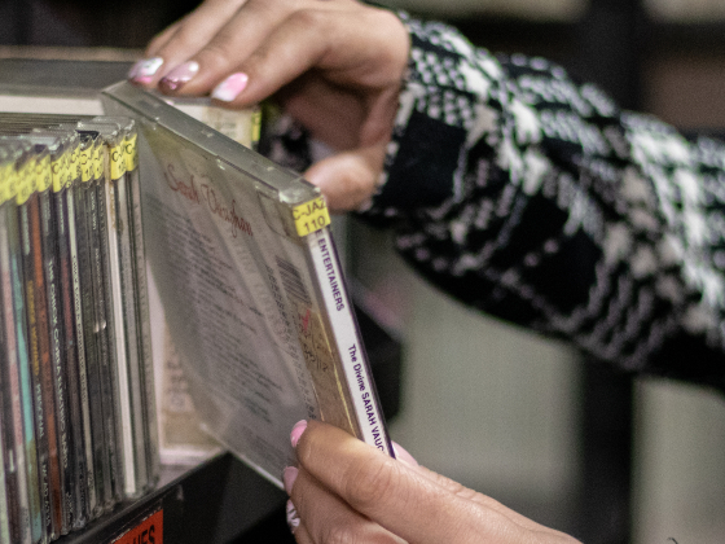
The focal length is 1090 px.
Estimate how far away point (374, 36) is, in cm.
60.6
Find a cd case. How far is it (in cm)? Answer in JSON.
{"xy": [249, 286], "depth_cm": 45.9}
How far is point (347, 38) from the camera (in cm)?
59.3
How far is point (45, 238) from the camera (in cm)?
42.3
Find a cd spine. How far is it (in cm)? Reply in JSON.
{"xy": [347, 341], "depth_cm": 42.0}
